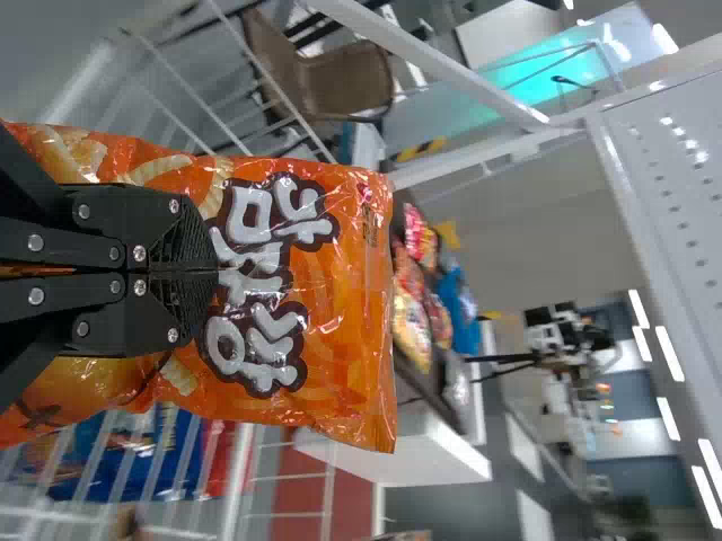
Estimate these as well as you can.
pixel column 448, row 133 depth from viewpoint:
2.30 meters
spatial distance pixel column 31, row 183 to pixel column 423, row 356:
1.21 meters
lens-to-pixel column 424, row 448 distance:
1.76 meters
